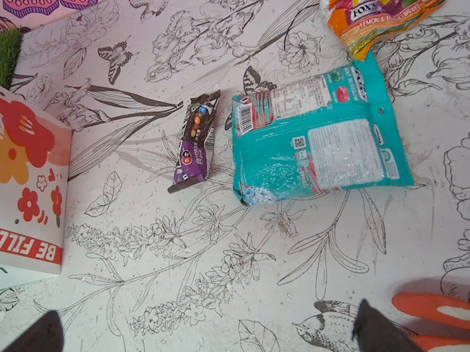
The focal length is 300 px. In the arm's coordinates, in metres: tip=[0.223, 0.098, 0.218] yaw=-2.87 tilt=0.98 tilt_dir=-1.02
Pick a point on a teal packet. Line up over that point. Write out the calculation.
Teal packet: at (317, 138)
Spot straight below the gripper: (297, 323)
Offset right in the picture ≈ 0.042 m
Offset up in the picture ≈ 0.155 m
Picture right, in the arm's axes = (cos(yaw), sin(yaw)) = (cos(-2.87), sin(-2.87)) = (-0.963, -0.268)
Picture up, in the arm's axes = (-sin(yaw), cos(yaw)) = (0.268, -0.963)
Move = offset right × picture right + offset up × picture up = 0.042 × (-0.963, -0.268) + 0.155 × (0.268, -0.963) = (0.001, -0.161) m
Goal = tip + move = (0.223, 0.098) + (0.001, -0.161) = (0.224, -0.063) m
Distance to move = √(0.001² + (-0.161)²) = 0.161 m
Lined up before moving (within 0.02 m)? 0.161 ≥ 0.02, so no
